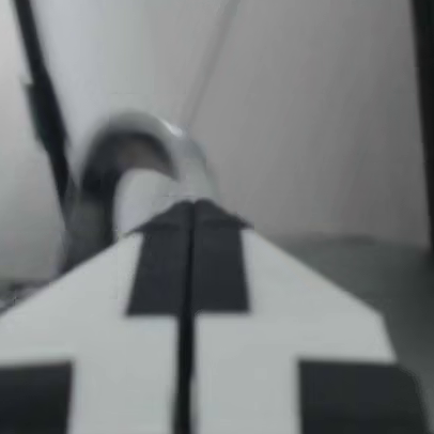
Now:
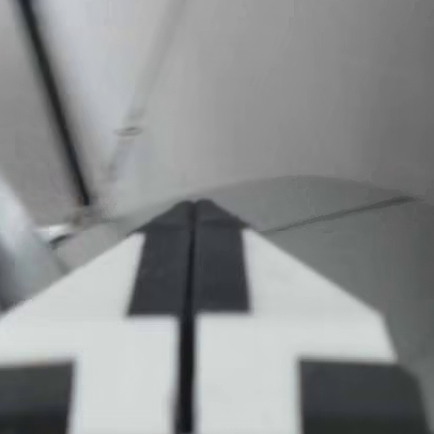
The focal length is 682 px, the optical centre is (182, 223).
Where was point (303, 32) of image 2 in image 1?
[277, 137]
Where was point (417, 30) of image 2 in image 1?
[363, 115]
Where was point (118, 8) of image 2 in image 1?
hidden
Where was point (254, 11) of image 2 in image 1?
[238, 128]
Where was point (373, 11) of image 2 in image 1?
[329, 107]
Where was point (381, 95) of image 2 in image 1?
[343, 176]
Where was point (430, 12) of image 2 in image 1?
[370, 98]
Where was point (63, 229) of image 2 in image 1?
hidden
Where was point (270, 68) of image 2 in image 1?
[255, 174]
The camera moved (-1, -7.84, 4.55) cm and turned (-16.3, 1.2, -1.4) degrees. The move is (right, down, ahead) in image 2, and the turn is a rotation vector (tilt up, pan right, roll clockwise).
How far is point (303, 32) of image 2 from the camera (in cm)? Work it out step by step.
In image 1: (277, 137)
Lens distortion: small
With the camera's turn undone = (277, 137) rotated by (16.3, -1.2, 1.4) degrees = (274, -70)
Disparity in y = -70 − 32 = -102 px
Pixels from centre = -70 − 223 = -293 px
Depth = (focal length × move down − pixels from centre × move ahead) ÷ disparity = (682 × (-7.84) − (-293) × 4.55) ÷ (-102) = (-5346.88 − (-1333.15)) ÷ (-102) = -4013.73 ÷ (-102) = 39.4 cm
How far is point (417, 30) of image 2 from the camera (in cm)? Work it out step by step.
In image 1: (363, 115)
Lens distortion: small
With the camera's turn undone = (363, 115) rotated by (16.3, -1.2, 1.4) degrees = (369, -93)
Disparity in y = -93 − 30 = -123 px
Pixels from centre = -93 − 223 = -316 px
Depth = (focal length × move down − pixels from centre × move ahead) ÷ disparity = (682 × (-7.84) − (-316) × 4.55) ÷ (-123) = (-5346.88 − (-1437.8)) ÷ (-123) = -3909.08 ÷ (-123) = 31.8 cm
